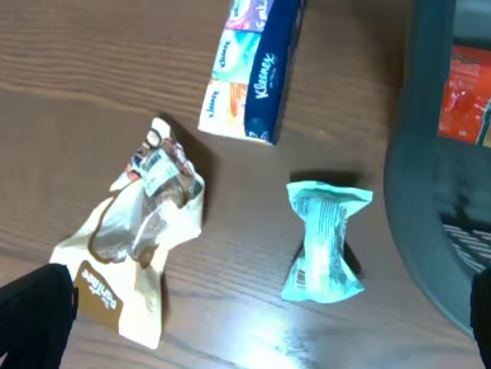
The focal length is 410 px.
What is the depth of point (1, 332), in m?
0.07
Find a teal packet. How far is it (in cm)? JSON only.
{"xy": [323, 282], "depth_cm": 38.6}
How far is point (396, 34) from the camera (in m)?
0.46
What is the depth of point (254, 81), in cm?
40.6
